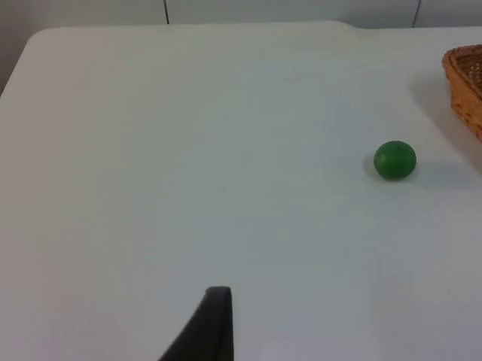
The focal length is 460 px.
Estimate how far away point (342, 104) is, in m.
0.60
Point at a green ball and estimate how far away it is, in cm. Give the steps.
Location: (395, 161)
Endpoints: (394, 141), (394, 180)
Size in the image = 180 − 141 = 39 px
Real size ≈ 4.4 cm
Distance from the camera = focal length × real size / size in the image = 460 × 4.4 / 39 = 51.9 cm
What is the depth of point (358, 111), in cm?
59.3
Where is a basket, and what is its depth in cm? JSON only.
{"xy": [465, 82], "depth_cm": 53.1}
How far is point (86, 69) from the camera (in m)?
0.65
